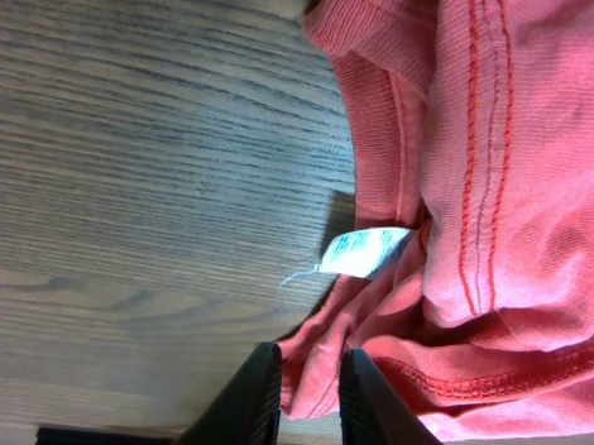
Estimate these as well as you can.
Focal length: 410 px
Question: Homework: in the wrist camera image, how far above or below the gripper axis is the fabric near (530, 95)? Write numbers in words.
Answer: up by six centimetres

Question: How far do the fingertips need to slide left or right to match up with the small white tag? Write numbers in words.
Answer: right by two centimetres

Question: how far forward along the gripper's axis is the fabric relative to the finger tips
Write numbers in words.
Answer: two centimetres

